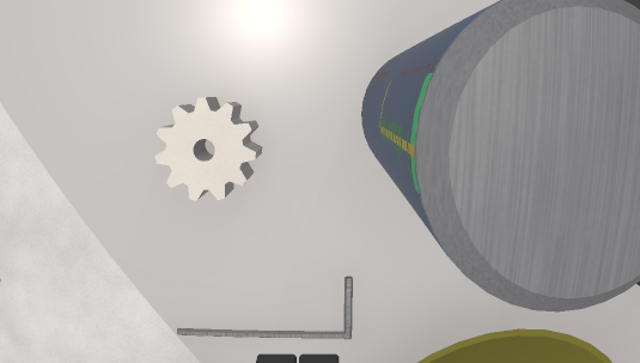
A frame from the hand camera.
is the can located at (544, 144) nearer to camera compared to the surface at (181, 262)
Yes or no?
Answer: yes
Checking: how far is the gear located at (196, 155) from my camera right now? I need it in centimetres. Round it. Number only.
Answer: 19
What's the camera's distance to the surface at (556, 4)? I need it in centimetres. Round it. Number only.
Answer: 7
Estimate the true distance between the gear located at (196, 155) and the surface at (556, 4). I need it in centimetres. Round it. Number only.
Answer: 15
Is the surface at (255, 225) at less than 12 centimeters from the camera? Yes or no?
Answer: no
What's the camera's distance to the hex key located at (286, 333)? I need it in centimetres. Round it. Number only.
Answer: 22
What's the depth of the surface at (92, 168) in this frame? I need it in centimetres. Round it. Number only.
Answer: 21
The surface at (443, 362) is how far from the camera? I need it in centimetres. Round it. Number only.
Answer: 20
